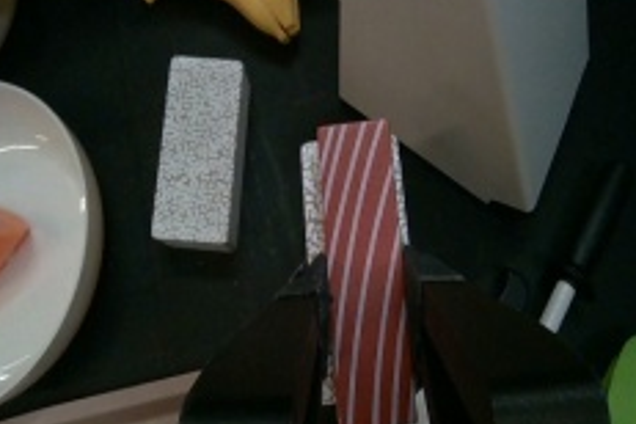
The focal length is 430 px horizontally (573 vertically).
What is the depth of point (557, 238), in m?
0.198
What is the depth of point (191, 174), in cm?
18.4
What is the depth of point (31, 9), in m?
0.215
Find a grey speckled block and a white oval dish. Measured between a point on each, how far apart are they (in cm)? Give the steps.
Grey speckled block: pixel (199, 188), depth ≈ 18.3 cm
White oval dish: pixel (42, 172), depth ≈ 19.1 cm
Gap across the image ≈ 7.3 cm
Depth gap = 19.1 − 18.3 = 0.8 cm
Distance = √(gap across the image² + depth gap²) = √(7.3² + 0.8²) = 7.3 cm
